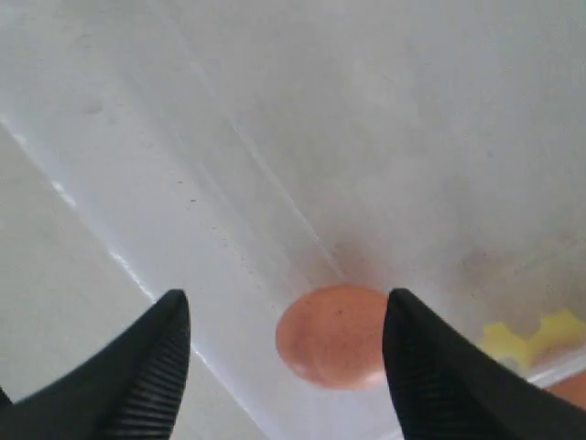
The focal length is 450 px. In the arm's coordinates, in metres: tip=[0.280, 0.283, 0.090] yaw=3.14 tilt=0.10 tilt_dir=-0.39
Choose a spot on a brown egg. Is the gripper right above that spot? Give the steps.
Brown egg: at (330, 330)
Spot straight below the gripper: (305, 210)
Error right in the picture ~ 0.013 m
Error up in the picture ~ -0.035 m
Picture right, in the arm's axes = (cos(yaw), sin(yaw)) = (cos(3.14), sin(3.14)) = (-1.000, 0.002)
Picture up, in the arm's axes = (-sin(yaw), cos(yaw)) = (-0.002, -1.000)
Move = error right * picture right + error up * picture up = 0.013 * (-1.000, 0.002) + (-0.035) * (-0.002, -1.000) = (-0.013, 0.035) m
Target = tip + move = (0.280, 0.283) + (-0.013, 0.035) = (0.267, 0.318) m
Distance to move = sqrt((-0.013)**2 + 0.035**2) = 0.037 m
Lined up (within 0.02 m)? 0.037 >= 0.02, so no
